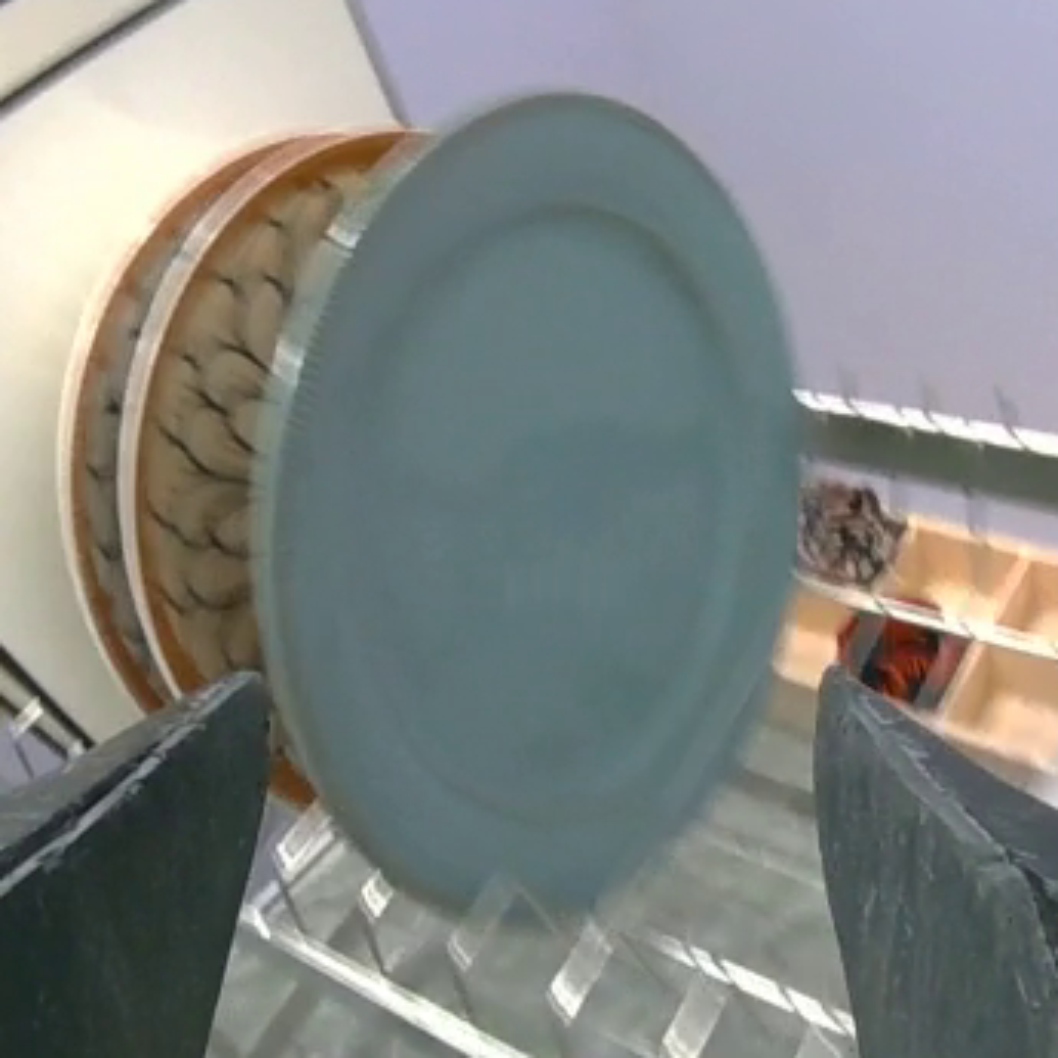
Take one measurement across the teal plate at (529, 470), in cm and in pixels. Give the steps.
Actual size ~ 19.9 cm
Opposite edges: (527, 99), (527, 890)
Size in pixels = 890 - 99 = 791 px
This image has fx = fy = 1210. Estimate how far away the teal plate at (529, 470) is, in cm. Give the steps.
Distance from the camera = focal length * actual size / size in pixels = 1210 * 19.9 / 791 = 30.4 cm
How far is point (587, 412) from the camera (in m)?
0.340
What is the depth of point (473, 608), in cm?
30.9
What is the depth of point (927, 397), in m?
0.835
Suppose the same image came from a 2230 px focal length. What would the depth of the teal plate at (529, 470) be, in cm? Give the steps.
Distance from the camera = focal length * actual size / size in pixels = 2230 * 19.9 / 791 = 56.1 cm
